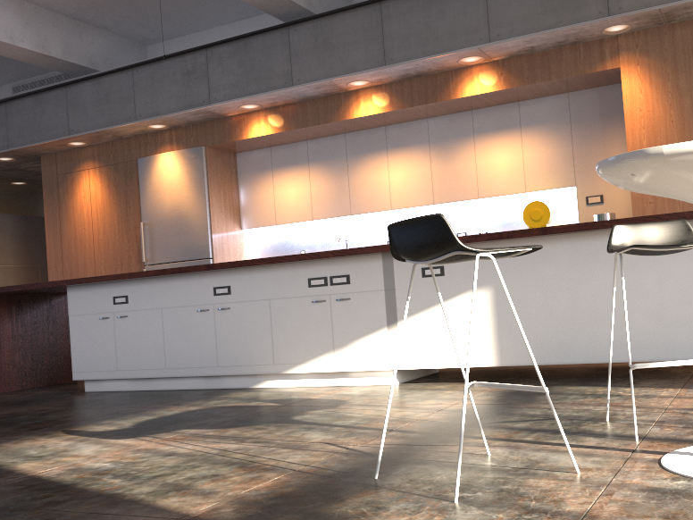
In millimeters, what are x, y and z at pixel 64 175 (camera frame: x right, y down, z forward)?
(-3449, -1031, 9897)

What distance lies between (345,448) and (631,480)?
1.24 m

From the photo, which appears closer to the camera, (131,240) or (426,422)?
(426,422)

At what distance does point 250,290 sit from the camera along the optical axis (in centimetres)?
597

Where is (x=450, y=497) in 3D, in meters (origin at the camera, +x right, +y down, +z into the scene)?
(0.30, 0.68, 2.25)

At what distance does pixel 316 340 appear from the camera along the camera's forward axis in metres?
5.69

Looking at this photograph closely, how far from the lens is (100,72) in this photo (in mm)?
8831

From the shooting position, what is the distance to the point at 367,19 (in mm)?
7361

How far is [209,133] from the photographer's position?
884cm

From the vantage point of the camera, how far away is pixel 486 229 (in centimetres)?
810

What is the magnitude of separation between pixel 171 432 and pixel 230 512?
1790 millimetres

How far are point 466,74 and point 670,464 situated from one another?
18.2 feet

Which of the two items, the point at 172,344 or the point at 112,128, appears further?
the point at 112,128

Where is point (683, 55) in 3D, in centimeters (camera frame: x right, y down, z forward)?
(279, -169, 648)

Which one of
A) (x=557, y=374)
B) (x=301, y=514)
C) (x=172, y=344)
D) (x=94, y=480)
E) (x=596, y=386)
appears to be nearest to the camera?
(x=301, y=514)

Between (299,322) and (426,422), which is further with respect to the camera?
(299,322)

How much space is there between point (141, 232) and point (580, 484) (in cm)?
760

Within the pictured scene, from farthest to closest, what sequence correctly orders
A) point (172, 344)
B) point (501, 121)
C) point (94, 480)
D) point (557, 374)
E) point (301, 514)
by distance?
point (501, 121)
point (172, 344)
point (557, 374)
point (94, 480)
point (301, 514)

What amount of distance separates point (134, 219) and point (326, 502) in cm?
753

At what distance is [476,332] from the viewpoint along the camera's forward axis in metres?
5.11

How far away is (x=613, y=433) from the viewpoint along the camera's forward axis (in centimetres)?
301

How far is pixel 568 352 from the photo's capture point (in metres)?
4.82

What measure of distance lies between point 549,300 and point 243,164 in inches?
206
